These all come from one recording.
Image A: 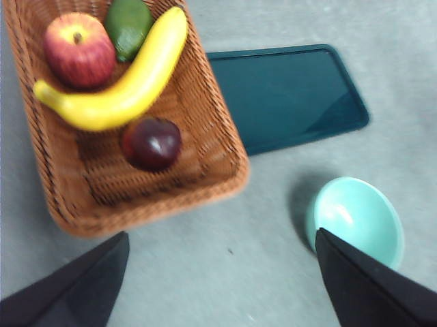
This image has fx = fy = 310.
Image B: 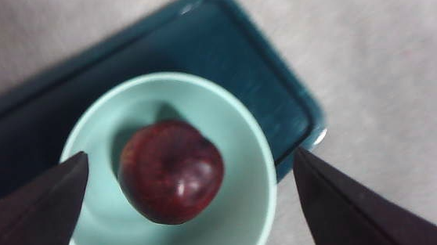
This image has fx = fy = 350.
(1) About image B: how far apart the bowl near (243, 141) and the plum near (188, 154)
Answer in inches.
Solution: Close to 1.7 inches.
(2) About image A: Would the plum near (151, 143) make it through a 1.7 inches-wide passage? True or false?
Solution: false
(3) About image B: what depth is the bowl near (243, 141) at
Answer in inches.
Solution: It's 8.9 inches away.
